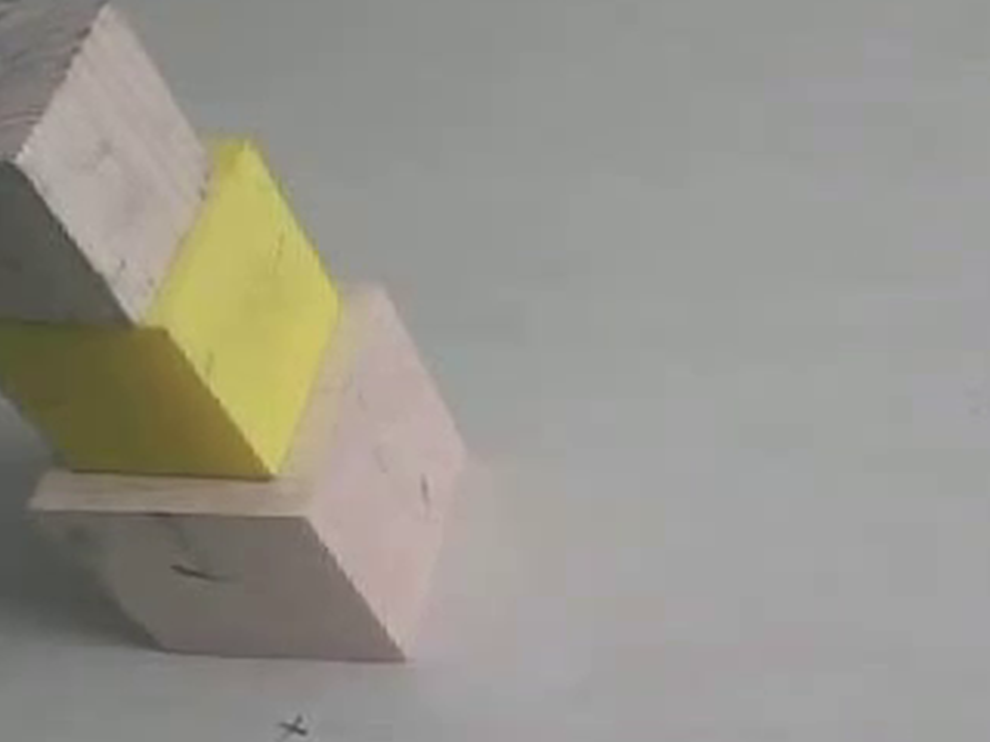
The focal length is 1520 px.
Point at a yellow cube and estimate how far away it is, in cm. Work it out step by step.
Location: (193, 391)
Edge pixels: (48, 435), (319, 260)
Size in the image = sqrt((319 - 48)**2 + (435 - 260)**2) = 323 px
True size ~ 8.2 cm
Depth = focal length * true size / size in the image = 1520 * 8.2 / 323 = 38.6 cm
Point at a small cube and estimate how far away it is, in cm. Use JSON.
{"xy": [23, 153], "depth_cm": 30.4}
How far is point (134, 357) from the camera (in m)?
0.35
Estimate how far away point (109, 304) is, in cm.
33.6
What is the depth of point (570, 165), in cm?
55.2
